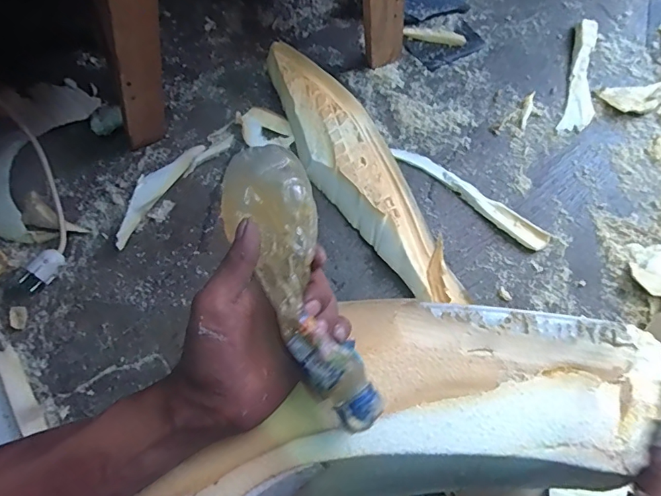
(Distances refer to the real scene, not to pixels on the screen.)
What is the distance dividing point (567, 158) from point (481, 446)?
54.2cm

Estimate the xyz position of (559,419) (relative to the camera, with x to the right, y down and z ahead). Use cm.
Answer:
(18.8, 14.1, 39.9)

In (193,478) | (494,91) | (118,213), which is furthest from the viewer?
(494,91)

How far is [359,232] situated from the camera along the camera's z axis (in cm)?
68.2

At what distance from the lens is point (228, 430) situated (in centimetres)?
30.7

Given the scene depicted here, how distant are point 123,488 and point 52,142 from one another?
58.5 centimetres

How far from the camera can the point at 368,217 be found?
67.7 cm

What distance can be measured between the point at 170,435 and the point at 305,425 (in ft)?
0.324

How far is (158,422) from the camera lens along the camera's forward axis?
29.2cm

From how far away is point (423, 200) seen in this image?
715 mm

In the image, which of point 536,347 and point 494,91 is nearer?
point 536,347

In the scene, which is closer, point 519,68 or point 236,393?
point 236,393

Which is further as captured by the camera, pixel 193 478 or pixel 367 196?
pixel 367 196

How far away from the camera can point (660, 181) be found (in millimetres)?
747

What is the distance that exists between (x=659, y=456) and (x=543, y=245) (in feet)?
1.439

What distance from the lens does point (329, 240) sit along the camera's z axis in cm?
68.9

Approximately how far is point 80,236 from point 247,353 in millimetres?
464

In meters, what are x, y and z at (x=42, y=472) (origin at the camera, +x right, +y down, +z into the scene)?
(-0.176, 0.137, 0.280)

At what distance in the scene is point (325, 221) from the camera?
695 mm

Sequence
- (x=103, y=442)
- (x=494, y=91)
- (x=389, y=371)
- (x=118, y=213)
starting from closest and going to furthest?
(x=103, y=442) < (x=389, y=371) < (x=118, y=213) < (x=494, y=91)

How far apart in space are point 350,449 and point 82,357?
425 mm

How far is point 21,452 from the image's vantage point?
28.5 centimetres

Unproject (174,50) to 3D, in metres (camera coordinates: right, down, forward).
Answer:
(-0.260, -0.329, 0.773)
